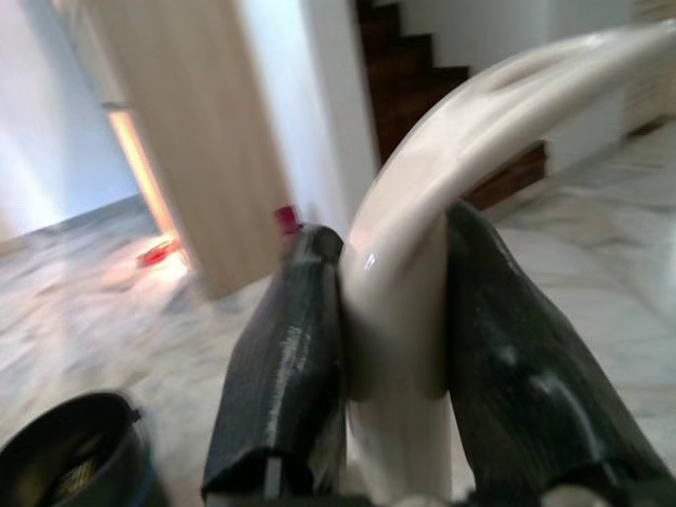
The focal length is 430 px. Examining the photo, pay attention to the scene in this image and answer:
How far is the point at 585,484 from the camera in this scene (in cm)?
8.4

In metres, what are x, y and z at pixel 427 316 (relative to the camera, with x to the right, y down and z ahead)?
(0.014, 0.011, 0.068)

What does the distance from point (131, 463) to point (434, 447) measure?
932 mm

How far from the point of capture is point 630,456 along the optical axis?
8.3cm

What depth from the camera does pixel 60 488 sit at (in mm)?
878

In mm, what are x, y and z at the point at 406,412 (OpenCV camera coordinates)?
(13, 31, 79)

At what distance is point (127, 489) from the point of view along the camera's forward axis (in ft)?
2.702

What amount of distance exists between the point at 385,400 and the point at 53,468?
1103 mm

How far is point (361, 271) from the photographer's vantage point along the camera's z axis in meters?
0.067

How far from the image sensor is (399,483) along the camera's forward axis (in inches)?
3.61

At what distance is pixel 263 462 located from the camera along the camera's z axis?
0.286ft

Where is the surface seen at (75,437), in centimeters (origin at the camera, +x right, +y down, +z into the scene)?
(-56.0, 41.0, 90.7)

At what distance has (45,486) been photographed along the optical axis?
34.59 inches

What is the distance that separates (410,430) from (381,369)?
0.019 metres

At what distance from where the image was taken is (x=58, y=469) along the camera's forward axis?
89.5 centimetres

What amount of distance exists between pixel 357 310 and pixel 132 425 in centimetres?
94.1

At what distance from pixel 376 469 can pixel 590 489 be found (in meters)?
0.042
